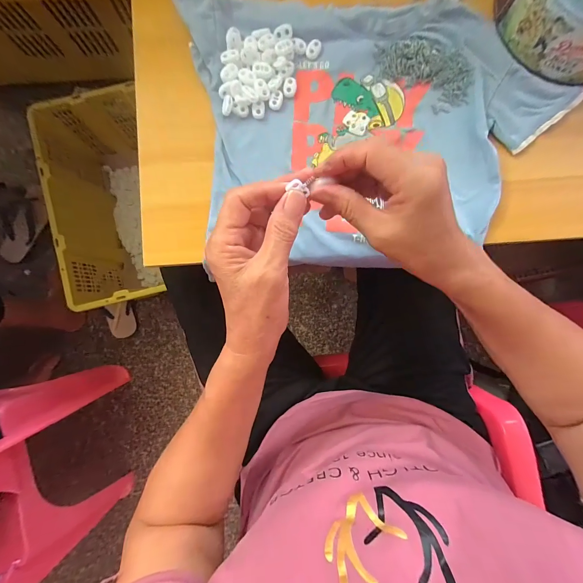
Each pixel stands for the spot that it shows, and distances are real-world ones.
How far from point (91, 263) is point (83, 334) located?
0.895 ft

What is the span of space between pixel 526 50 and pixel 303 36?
25.8 centimetres

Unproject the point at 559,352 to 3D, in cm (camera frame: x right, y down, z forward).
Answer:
(22.4, 5.1, 23.6)

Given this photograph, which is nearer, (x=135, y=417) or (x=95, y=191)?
(x=95, y=191)

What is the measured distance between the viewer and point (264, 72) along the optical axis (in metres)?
0.324

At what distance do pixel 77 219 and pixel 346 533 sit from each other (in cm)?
79.8

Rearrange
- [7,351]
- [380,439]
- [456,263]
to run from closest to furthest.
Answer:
1. [456,263]
2. [380,439]
3. [7,351]

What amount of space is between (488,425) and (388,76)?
0.477 meters

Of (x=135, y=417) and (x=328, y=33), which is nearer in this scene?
(x=328, y=33)

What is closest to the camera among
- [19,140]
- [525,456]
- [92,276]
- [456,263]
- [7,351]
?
[456,263]

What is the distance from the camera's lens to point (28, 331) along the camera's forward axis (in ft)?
2.603

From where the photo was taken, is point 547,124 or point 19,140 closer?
point 547,124

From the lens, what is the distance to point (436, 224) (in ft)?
0.660

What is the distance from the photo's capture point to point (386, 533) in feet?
0.610

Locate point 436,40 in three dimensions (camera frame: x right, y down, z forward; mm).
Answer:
(172, -299, 336)

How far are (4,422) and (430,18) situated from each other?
90.9 cm

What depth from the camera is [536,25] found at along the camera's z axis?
0.998ft

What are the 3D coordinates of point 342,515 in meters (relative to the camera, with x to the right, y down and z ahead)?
(0.037, 0.165, 0.207)

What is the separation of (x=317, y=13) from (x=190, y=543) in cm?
55.9

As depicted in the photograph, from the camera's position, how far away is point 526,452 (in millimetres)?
360

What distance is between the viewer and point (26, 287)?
80.6 centimetres

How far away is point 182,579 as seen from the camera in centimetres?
20.0

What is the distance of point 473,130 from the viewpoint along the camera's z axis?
1.064 feet
